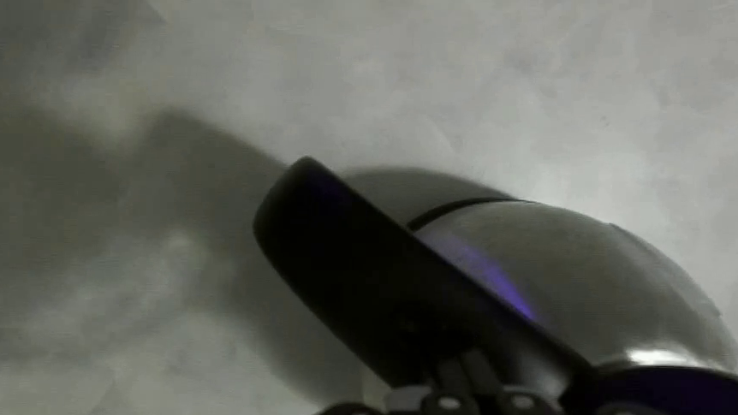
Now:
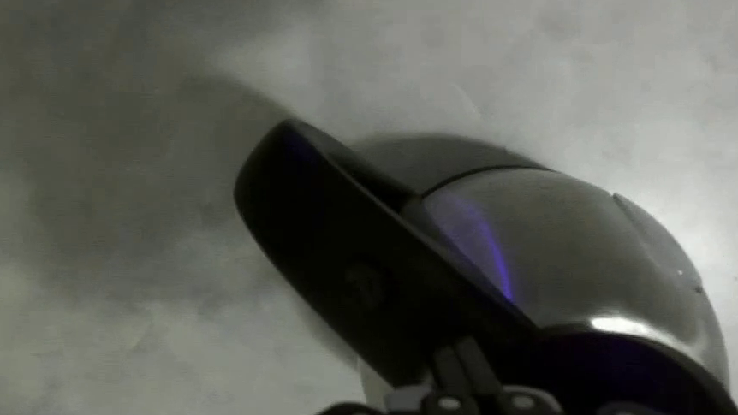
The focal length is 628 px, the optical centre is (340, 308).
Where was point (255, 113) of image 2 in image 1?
[227, 150]
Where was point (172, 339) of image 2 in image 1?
[137, 396]
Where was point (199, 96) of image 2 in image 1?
[161, 136]
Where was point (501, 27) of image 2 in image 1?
[470, 65]
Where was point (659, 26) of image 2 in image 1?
[615, 64]
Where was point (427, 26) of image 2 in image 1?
[399, 63]
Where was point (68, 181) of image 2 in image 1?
[10, 232]
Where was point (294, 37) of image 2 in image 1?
[262, 74]
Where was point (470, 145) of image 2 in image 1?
[445, 179]
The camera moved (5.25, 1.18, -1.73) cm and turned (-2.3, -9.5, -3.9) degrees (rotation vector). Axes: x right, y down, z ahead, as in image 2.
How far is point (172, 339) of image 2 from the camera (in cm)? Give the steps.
Match in image 1: (137, 396)
Lens distortion: small
Without the rotation = (137, 396) rotated by (2.3, 9.5, 3.9) degrees = (243, 358)
Disparity in x = 243 - 172 = 71 px
Pixels from centre = 243 - 340 = -97 px
Depth = (focal length * move right - pixels from centre * move ahead) / disparity = (628 * 5.25 - (-97) * (-1.73)) / 71 = (3297 - 167.81) / 71 = 3129.19 / 71 = 44.1 cm
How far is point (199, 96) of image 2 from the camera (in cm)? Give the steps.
Match in image 1: (161, 136)
Lens distortion: small
Without the rotation = (161, 136) rotated by (2.3, 9.5, 3.9) degrees = (281, 106)
Disparity in x = 281 - 199 = 82 px
Pixels from centre = 281 - 340 = -59 px
Depth = (focal length * move right - pixels from centre * move ahead) / disparity = (628 * 5.25 - (-59) * (-1.73)) / 82 = (3297 - 102.07) / 82 = 3194.93 / 82 = 39.0 cm
